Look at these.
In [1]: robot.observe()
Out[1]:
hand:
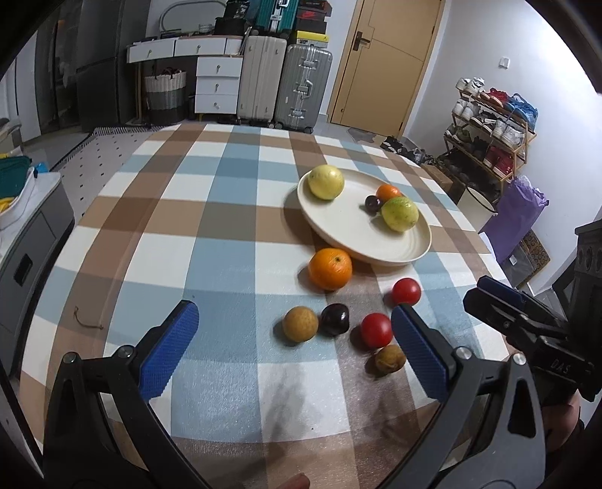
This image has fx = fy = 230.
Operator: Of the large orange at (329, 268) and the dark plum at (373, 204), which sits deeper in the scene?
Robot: The dark plum.
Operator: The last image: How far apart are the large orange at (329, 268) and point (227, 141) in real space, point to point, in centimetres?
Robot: 32.0 centimetres.
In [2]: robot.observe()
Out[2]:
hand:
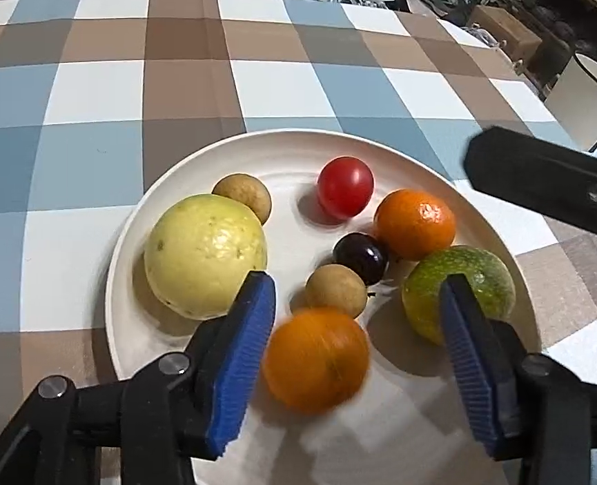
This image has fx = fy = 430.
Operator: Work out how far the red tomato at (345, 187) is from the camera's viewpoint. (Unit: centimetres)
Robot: 19.5 centimetres.
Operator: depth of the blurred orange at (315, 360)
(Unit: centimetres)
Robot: 13.7 centimetres.
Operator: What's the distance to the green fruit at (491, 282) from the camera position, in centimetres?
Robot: 15.5 centimetres.
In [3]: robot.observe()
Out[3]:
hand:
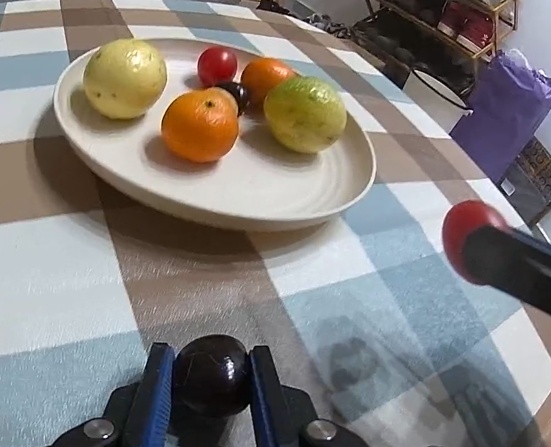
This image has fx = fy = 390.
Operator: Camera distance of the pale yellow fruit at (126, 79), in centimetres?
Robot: 17.1 centimetres.
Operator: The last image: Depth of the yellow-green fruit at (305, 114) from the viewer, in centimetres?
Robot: 20.7 centimetres.
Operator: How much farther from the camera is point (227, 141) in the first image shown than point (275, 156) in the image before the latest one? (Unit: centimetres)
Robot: 17.8 centimetres.
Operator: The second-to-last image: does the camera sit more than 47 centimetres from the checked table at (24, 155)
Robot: No.
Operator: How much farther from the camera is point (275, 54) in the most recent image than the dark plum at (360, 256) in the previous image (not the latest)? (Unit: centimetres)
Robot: 18.8 centimetres.
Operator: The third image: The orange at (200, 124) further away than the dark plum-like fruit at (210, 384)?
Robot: Yes.
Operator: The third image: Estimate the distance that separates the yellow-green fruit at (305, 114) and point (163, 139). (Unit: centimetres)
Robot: 7.8 centimetres.
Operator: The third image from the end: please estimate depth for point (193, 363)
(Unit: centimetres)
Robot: 13.3 centimetres.
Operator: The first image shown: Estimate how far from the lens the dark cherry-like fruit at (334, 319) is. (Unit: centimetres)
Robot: 16.5 centimetres.
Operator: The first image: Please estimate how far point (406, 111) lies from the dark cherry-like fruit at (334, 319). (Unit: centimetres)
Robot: 241.6 centimetres.
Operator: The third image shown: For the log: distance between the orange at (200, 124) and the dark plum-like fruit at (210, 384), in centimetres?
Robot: 11.8 centimetres.
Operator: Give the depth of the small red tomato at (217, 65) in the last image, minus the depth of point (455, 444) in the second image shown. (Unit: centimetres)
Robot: 8.6 centimetres.
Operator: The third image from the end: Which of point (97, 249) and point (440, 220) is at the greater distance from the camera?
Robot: Point (440, 220).
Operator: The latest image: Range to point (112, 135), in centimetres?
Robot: 18.5 centimetres.
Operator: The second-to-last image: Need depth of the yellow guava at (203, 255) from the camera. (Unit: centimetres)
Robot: 13.9 centimetres.
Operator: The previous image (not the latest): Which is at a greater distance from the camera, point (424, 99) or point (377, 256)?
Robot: Point (424, 99).
